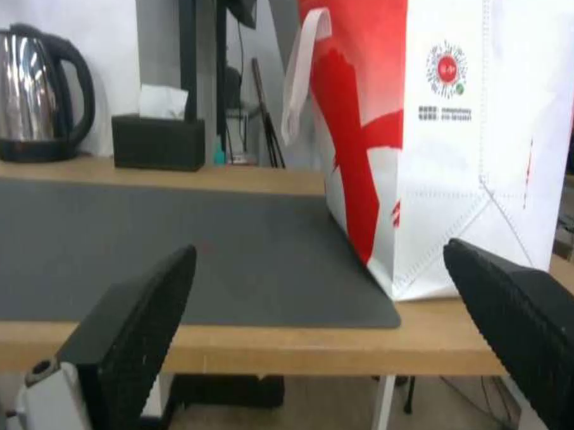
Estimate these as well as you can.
**Question:** How far from the camera would you say the table near x=243, y=348 is, in inches?
**Answer:** about 10.4 in

**Question:** Estimate the distance from the camera to the black tissue box near x=158, y=141. Give it in inches.
**Answer:** about 30.4 in

**Question:** Distance from camera: which is greater, the kettle near x=37, y=93 or the takeout bag near x=483, y=148?
**Answer:** the kettle

**Question:** For this image, determine the depth of the point at x=252, y=402. Give it in inches.
**Answer:** about 47.7 in

**Question:** How far is the point at x=8, y=191 beyond the point at x=439, y=29 as seen from the camera, in inches?
**Answer:** about 10.6 in

**Question:** Where along the depth axis is the point at x=472, y=353, counting from the camera, in inches?
**Answer:** about 11.0 in

